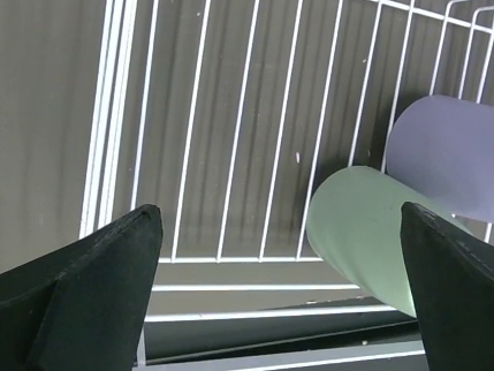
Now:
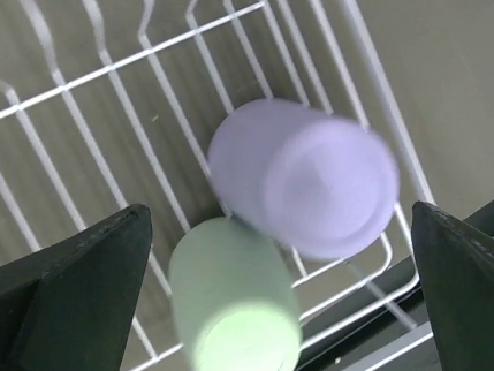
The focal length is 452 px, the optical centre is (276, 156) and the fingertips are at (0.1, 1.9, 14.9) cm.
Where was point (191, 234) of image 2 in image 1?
[352, 170]
